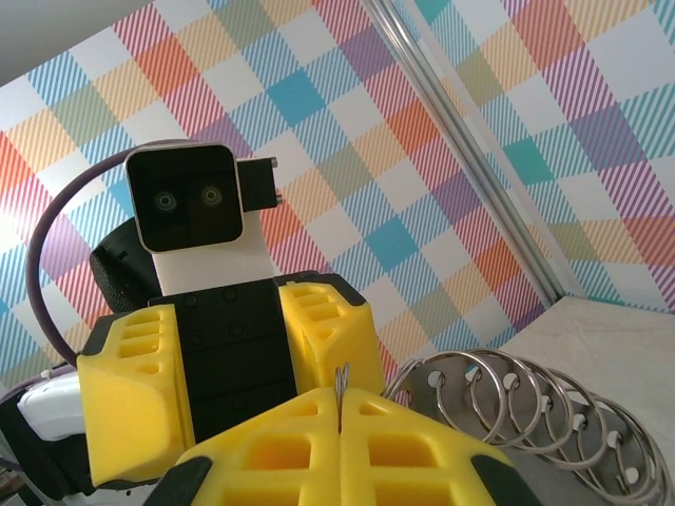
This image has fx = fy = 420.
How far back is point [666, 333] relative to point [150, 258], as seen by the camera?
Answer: 38.4 centimetres.
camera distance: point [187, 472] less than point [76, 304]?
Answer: Yep.
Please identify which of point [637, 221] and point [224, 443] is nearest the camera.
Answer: Point [224, 443].
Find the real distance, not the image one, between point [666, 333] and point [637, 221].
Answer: 17.3 centimetres.
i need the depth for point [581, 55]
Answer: 54.0 centimetres.
